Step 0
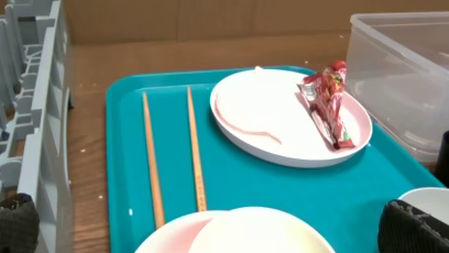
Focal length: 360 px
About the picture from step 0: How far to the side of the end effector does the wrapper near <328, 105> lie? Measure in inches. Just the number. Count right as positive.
5.4

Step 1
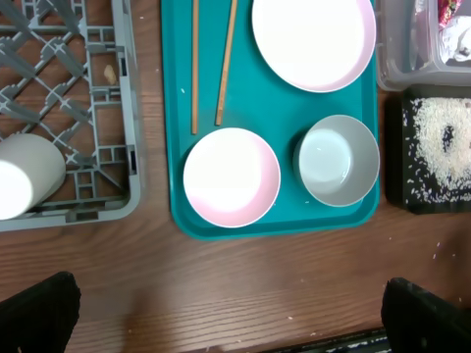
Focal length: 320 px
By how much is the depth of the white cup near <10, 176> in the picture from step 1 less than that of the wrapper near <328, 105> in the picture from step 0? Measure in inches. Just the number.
5.6

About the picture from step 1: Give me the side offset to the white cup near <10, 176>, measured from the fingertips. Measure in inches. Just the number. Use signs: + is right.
-7.5

